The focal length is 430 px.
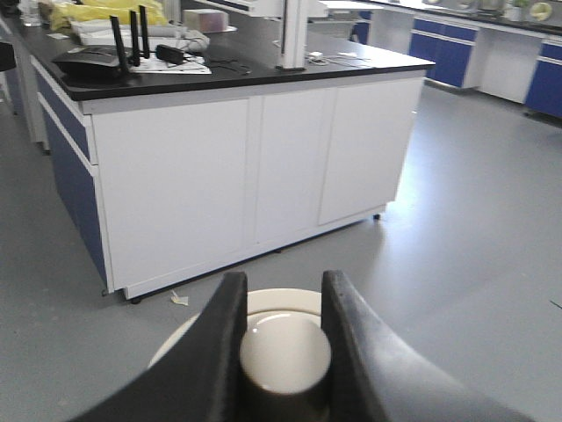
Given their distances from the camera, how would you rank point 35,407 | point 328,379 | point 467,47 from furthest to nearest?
point 467,47 > point 35,407 > point 328,379

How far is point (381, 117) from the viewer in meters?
1.859

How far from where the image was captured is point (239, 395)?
0.101 meters

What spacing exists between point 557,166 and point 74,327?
10.312 ft

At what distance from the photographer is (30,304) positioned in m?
1.524

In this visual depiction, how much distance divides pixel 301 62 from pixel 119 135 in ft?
2.232

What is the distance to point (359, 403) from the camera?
0.254 feet

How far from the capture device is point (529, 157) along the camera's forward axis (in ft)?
10.456

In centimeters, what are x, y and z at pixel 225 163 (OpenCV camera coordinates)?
(-19.3, -11.3, 151.1)

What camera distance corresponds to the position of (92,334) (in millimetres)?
1425

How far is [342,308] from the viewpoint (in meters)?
0.095

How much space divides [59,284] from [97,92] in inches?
32.77

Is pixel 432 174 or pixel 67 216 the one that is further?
pixel 432 174

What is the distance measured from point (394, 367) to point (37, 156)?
2.934m

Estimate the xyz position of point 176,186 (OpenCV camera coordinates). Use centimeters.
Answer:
(-34.5, -3.2, 144.5)

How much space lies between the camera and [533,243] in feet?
6.974

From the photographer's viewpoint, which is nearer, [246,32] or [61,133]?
[61,133]

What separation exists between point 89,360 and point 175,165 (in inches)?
25.58

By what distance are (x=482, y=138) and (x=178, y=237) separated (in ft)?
9.332

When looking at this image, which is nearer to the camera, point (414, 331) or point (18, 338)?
point (18, 338)

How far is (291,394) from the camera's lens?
0.318 ft

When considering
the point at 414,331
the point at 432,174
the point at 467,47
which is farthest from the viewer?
the point at 467,47

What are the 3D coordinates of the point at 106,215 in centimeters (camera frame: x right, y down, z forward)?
(-54.2, 6.1, 136.1)
